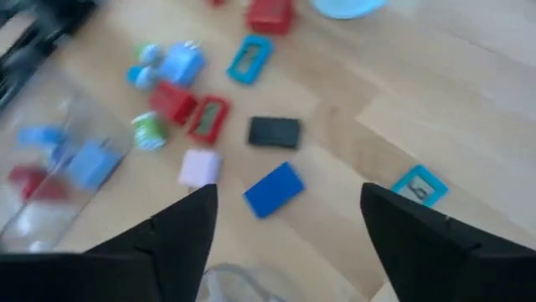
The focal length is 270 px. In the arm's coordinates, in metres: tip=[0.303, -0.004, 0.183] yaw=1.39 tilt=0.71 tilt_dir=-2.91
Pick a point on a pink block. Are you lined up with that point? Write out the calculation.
Pink block: at (199, 168)
Spot straight below the gripper: (336, 216)
Offset right in the picture ≈ -0.154 m
Offset up in the picture ≈ 0.057 m
Picture right, in the arm's axes = (cos(yaw), sin(yaw)) = (cos(1.39), sin(1.39)) = (0.180, 0.984)
Picture up, in the arm's axes = (-sin(yaw), cos(yaw)) = (-0.984, 0.180)
Move = offset right · picture right + offset up · picture up = -0.154 · (0.180, 0.984) + 0.057 · (-0.984, 0.180) = (-0.084, -0.141) m
Target = tip + move = (0.303, -0.004) + (-0.084, -0.141) = (0.219, -0.145) m
Distance to move = √((-0.084)² + (-0.141)²) = 0.164 m
Lined up (within 0.02 m)? 0.164 ≥ 0.02, so no
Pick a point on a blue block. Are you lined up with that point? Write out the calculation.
Blue block: at (274, 189)
Spot straight below the gripper: (336, 216)
Offset right in the picture ≈ -0.064 m
Offset up in the picture ≈ 0.030 m
Picture right, in the arm's axes = (cos(yaw), sin(yaw)) = (cos(1.39), sin(1.39)) = (0.180, 0.984)
Picture up, in the arm's axes = (-sin(yaw), cos(yaw)) = (-0.984, 0.180)
Move = offset right · picture right + offset up · picture up = -0.064 · (0.180, 0.984) + 0.030 · (-0.984, 0.180) = (-0.041, -0.058) m
Target = tip + move = (0.303, -0.004) + (-0.041, -0.058) = (0.262, -0.062) m
Distance to move = √((-0.041)² + (-0.058)²) = 0.071 m
Lined up (within 0.02 m)? 0.071 ≥ 0.02, so no
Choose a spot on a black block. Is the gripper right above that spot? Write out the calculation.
Black block: at (274, 132)
Spot straight below the gripper: (336, 216)
Offset right in the picture ≈ -0.064 m
Offset up in the picture ≈ 0.096 m
Picture right, in the arm's axes = (cos(yaw), sin(yaw)) = (cos(1.39), sin(1.39)) = (0.180, 0.984)
Picture up, in the arm's axes = (-sin(yaw), cos(yaw)) = (-0.984, 0.180)
Move = offset right · picture right + offset up · picture up = -0.064 · (0.180, 0.984) + 0.096 · (-0.984, 0.180) = (-0.106, -0.046) m
Target = tip + move = (0.303, -0.004) + (-0.106, -0.046) = (0.197, -0.050) m
Distance to move = √((-0.106)² + (-0.046)²) = 0.116 m
Lined up (within 0.02 m)? 0.116 ≥ 0.02, so no
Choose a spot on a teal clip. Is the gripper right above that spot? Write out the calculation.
Teal clip: at (250, 58)
Spot straight below the gripper: (336, 216)
Offset right in the picture ≈ -0.098 m
Offset up in the picture ≈ 0.207 m
Picture right, in the arm's axes = (cos(yaw), sin(yaw)) = (cos(1.39), sin(1.39)) = (0.180, 0.984)
Picture up, in the arm's axes = (-sin(yaw), cos(yaw)) = (-0.984, 0.180)
Move = offset right · picture right + offset up · picture up = -0.098 · (0.180, 0.984) + 0.207 · (-0.984, 0.180) = (-0.221, -0.059) m
Target = tip + move = (0.303, -0.004) + (-0.221, -0.059) = (0.082, -0.063) m
Distance to move = √((-0.221)² + (-0.059)²) = 0.229 m
Lined up (within 0.02 m)? 0.229 ≥ 0.02, so no
